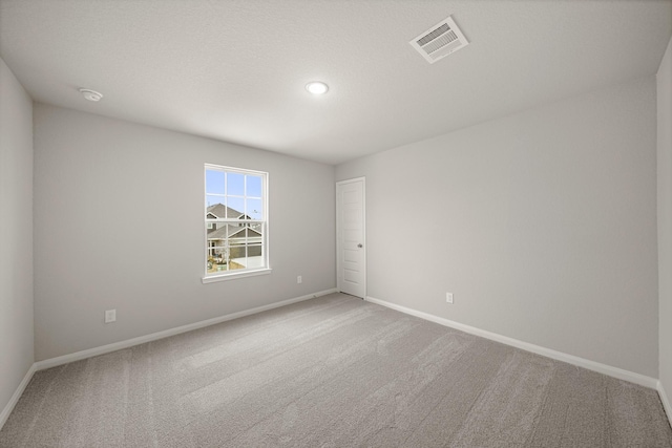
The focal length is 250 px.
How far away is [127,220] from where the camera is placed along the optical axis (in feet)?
9.18

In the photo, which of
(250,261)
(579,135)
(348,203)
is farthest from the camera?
(348,203)

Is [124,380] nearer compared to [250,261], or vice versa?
[124,380]

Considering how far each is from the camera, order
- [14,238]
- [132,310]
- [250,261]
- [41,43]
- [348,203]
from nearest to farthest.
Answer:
[41,43]
[14,238]
[132,310]
[250,261]
[348,203]

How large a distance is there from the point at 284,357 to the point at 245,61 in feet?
8.60

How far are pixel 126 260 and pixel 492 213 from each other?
4.14 metres

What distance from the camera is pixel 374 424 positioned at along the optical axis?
1686 mm

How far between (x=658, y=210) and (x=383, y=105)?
2376 mm

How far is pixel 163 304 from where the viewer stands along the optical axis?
302 centimetres

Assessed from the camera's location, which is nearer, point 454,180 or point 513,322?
point 513,322

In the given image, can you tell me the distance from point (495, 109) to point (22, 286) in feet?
15.1

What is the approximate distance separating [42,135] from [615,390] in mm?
5406

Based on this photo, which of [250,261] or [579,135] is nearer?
[579,135]

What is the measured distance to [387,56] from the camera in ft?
5.84

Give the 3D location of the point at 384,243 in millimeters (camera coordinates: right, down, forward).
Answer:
(786, 321, 4074)

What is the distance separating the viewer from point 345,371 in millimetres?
2289

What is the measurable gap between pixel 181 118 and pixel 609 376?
476cm

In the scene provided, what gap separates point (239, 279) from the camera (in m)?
3.66

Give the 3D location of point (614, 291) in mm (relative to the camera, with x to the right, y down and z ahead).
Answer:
(2394, 577, 2174)

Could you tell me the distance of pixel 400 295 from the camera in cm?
385

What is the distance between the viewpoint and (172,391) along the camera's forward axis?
2031 millimetres

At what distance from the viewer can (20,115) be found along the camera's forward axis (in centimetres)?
205

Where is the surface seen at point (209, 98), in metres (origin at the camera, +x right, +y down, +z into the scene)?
(-1.17, -1.16, 2.34)
